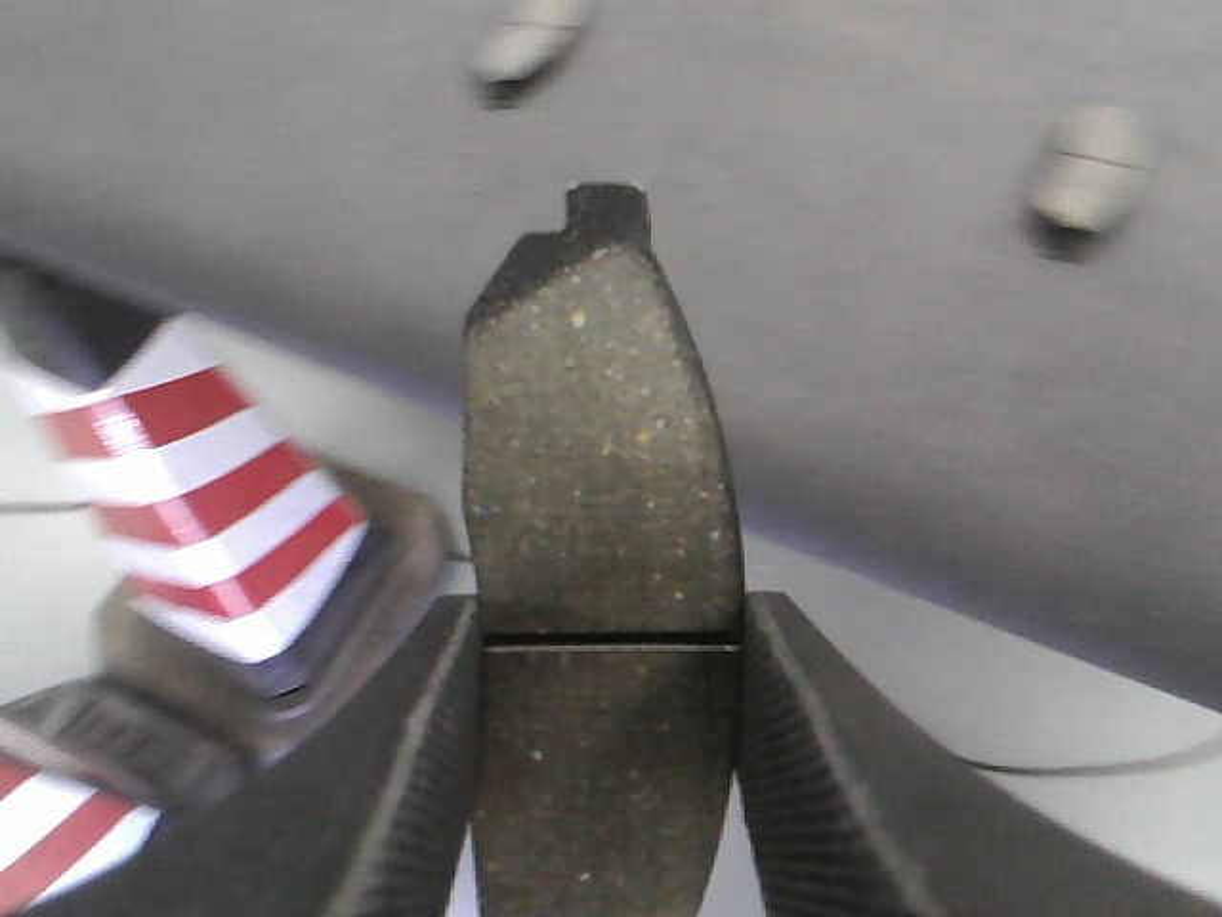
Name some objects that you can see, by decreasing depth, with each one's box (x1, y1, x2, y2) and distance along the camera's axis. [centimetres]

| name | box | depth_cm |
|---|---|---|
| red white striped block | [11, 321, 367, 663] | 83.7 |
| red white striped block | [0, 757, 160, 915] | 77.8 |
| small beige object | [474, 0, 594, 86] | 52.9 |
| small beige object | [1029, 105, 1153, 233] | 43.4 |

